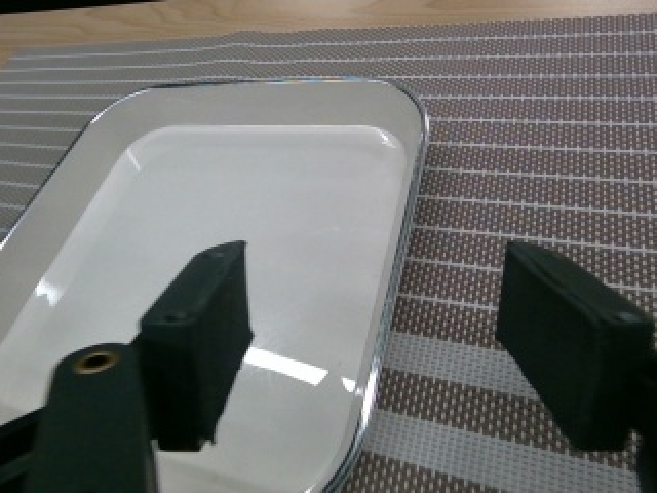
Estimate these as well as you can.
nearer to lens (point (450, 467) / point (298, 206)): Point (450, 467).
depth at point (485, 165): 16 cm.
distance from camera to point (352, 235): 15 cm.
point (619, 245) camera depth: 13 cm.
point (352, 235) / point (202, 56) distance: 16 cm.
depth to point (202, 56): 25 cm.
depth to point (606, 89): 16 cm.
distance from point (619, 245) to point (606, 89): 7 cm.
